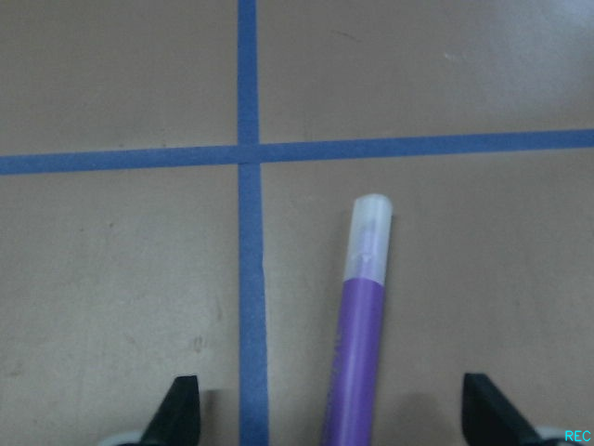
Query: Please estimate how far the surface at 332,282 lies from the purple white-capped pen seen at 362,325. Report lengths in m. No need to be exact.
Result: 0.02
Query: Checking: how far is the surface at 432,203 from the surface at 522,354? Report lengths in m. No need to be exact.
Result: 0.07
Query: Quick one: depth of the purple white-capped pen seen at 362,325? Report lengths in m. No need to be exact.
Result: 0.15
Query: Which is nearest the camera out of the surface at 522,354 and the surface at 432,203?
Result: surface at 522,354
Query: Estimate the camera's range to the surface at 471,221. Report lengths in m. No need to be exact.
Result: 0.18
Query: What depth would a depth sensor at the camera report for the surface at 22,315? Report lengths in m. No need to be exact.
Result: 0.17
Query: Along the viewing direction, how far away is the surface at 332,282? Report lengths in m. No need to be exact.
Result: 0.17
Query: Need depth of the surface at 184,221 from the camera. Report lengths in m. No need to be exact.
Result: 0.18
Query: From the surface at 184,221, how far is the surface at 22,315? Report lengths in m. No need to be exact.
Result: 0.07
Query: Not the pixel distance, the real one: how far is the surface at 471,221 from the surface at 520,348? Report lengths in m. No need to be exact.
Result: 0.05
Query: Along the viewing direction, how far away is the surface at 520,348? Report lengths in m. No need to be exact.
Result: 0.16
